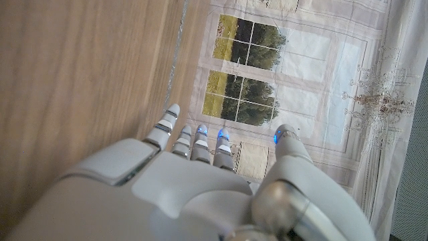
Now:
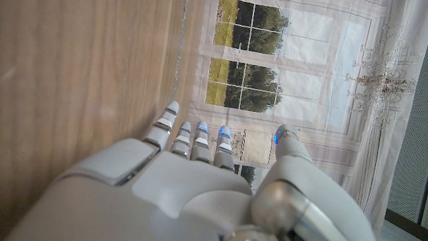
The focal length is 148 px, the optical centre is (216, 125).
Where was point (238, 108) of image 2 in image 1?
[234, 120]
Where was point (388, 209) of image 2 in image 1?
[391, 235]
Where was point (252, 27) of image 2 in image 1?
[251, 43]
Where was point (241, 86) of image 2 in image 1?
[239, 98]
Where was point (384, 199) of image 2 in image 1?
[386, 224]
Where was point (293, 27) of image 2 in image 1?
[291, 45]
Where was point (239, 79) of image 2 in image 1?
[236, 92]
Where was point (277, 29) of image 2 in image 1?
[274, 46]
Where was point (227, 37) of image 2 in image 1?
[226, 52]
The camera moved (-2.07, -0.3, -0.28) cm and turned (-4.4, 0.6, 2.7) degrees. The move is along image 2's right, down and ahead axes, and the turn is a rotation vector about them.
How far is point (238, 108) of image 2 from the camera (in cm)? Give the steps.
In image 1: (234, 120)
Lens distortion: small
Corrected for the turn = (234, 120) rotated by (4.4, -0.6, -2.7) degrees = (232, 108)
Disparity in x = 232 - 238 = -6 px, too small to triangulate
Depth by eye: about 54.4 cm
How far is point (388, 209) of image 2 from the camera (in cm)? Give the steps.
In image 1: (391, 235)
Lens distortion: small, but non-square pixels can throw off triangulation
Depth by eye: about 112.3 cm
